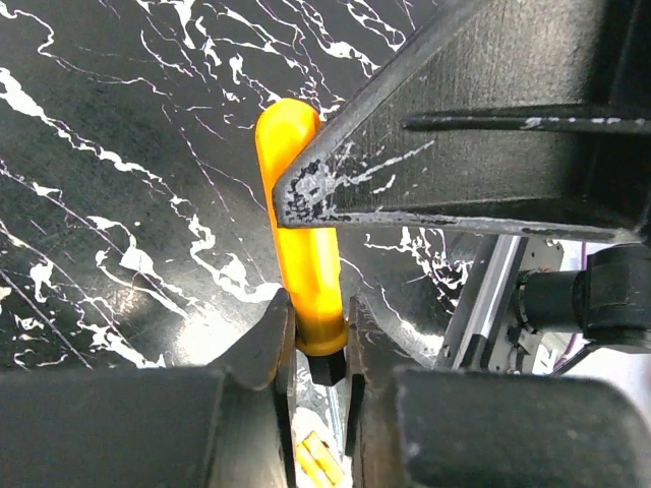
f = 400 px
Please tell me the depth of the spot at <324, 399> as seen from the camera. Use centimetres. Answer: Around 29.5 cm.
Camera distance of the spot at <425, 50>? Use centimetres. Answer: Around 7.7 cm.
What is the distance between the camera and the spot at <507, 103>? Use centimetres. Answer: Around 8.0 cm.
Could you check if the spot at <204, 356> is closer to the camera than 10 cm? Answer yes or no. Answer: No.
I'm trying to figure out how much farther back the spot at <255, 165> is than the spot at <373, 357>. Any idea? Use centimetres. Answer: Around 20.6 cm.
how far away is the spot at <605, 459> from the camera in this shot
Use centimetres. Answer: Around 2.9 cm.
